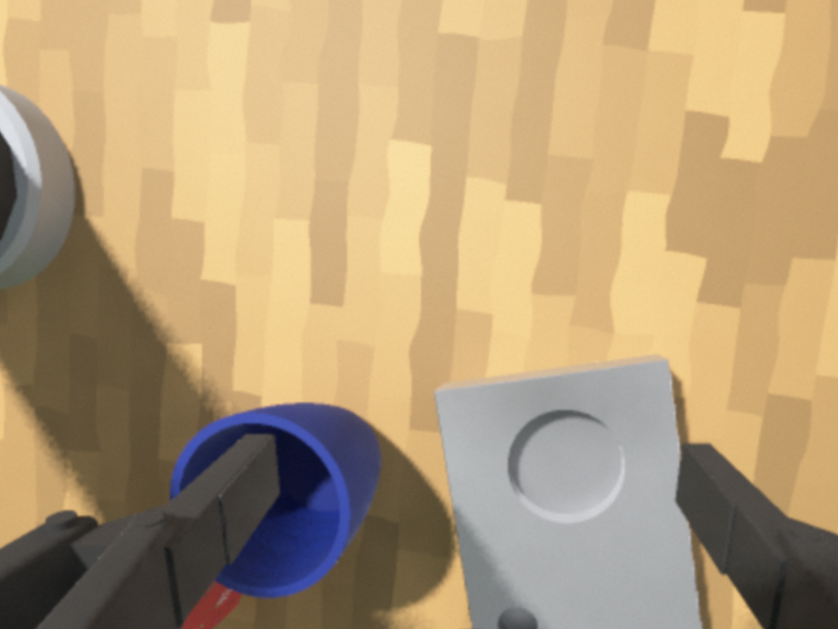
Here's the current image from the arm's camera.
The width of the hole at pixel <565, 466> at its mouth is 4 cm.
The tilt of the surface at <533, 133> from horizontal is 0°.
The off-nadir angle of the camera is 13°.
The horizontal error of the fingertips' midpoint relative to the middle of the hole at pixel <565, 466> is 3 cm.
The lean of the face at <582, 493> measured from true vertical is 90°.
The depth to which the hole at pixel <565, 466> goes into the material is 1 cm.
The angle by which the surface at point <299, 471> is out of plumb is 90°.
